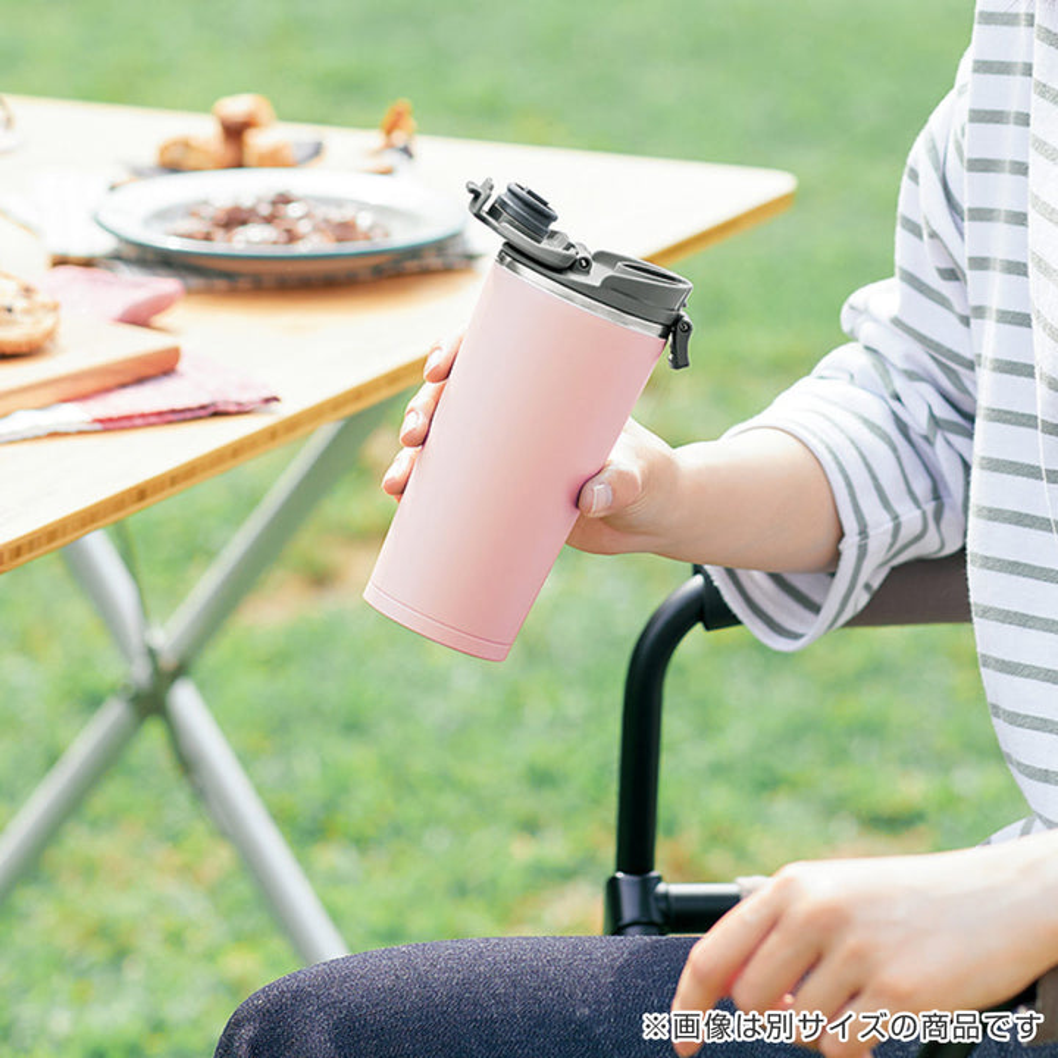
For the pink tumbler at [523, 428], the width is 8 centimeters.
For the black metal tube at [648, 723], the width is 2 centimeters.
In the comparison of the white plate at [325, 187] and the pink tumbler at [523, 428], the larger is the white plate.
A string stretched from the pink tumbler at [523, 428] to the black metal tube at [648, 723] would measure 29 centimeters.
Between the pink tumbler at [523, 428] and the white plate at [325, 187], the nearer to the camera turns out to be the pink tumbler.
